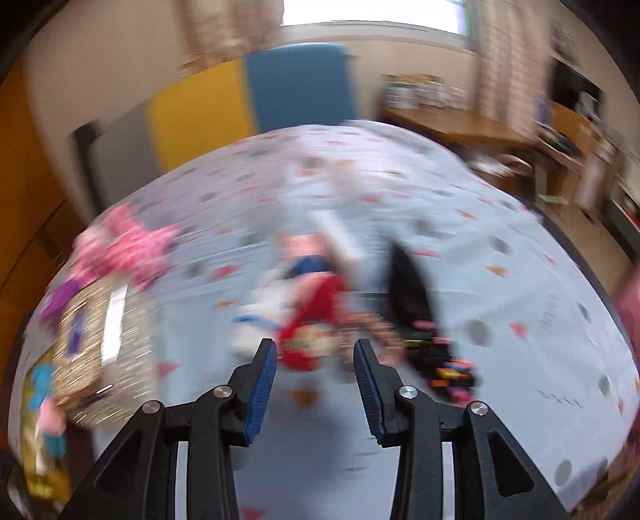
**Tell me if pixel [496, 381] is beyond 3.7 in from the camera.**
Yes

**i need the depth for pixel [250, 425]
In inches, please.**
Approximately 2.6 in

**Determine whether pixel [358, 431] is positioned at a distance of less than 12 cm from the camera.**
No

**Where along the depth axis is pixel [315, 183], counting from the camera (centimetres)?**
Approximately 41.8 cm

